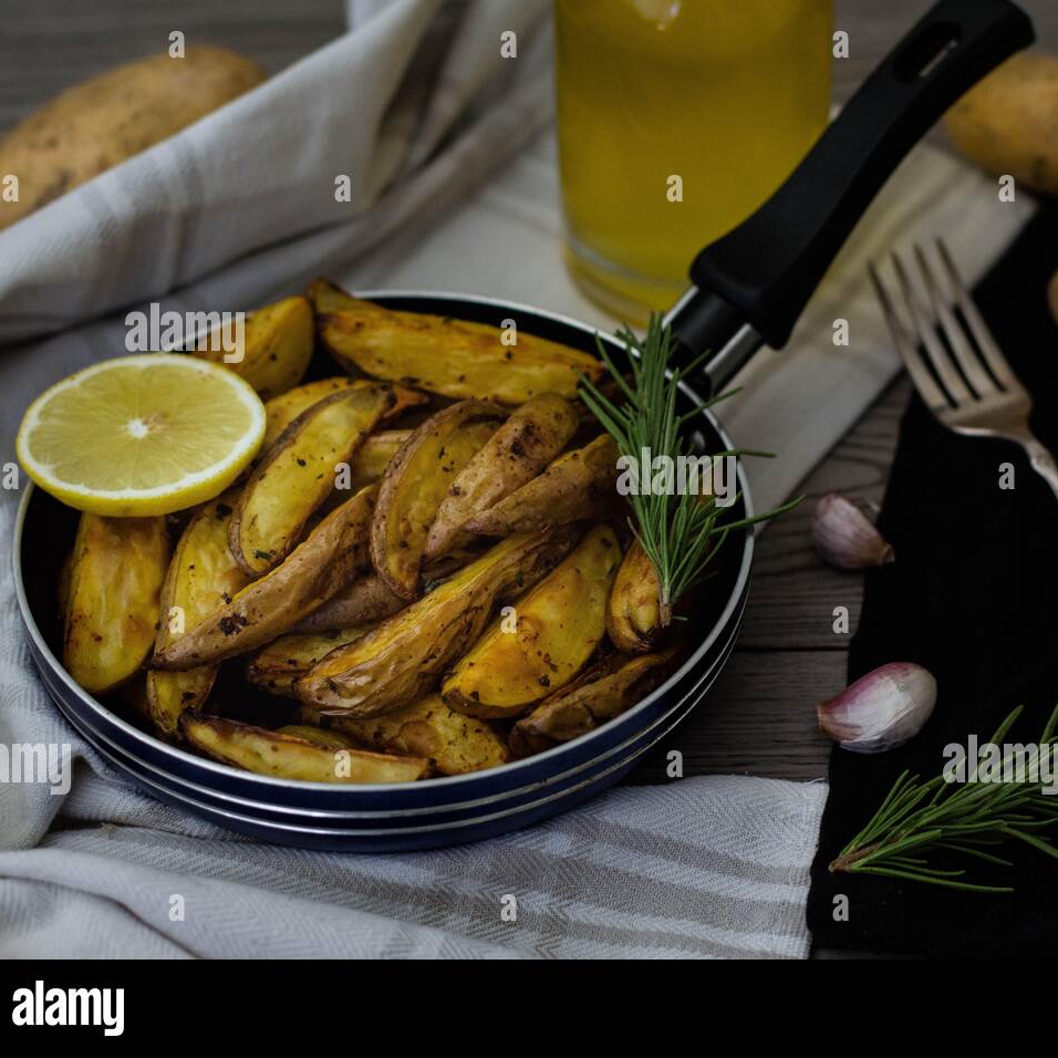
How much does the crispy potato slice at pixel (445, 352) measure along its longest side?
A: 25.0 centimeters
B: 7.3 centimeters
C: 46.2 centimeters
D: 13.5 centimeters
B

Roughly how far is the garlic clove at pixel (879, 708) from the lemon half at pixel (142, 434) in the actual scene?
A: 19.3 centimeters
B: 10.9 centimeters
A

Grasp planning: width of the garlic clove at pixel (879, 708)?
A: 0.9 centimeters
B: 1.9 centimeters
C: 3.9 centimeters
B

